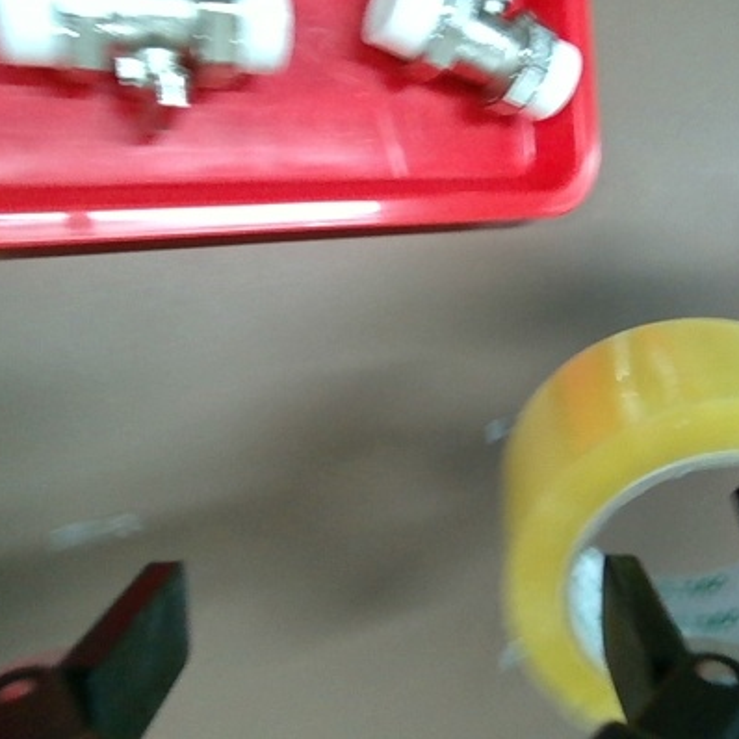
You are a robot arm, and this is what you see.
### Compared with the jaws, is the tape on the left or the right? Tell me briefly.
Pretty sure it's right.

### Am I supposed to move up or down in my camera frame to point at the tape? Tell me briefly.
In the picture, up.

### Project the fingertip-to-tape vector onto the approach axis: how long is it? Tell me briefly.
About 33 millimeters along the axis.

